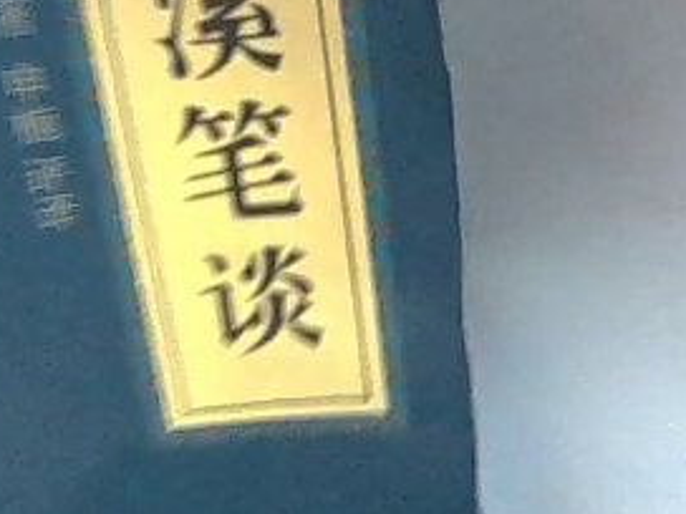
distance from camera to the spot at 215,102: 11.1 centimetres
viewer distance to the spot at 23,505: 13.0 centimetres
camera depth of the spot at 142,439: 12.7 centimetres
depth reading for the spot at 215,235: 11.7 centimetres
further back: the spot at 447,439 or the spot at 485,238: The spot at 485,238
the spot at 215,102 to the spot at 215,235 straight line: 1.6 centimetres
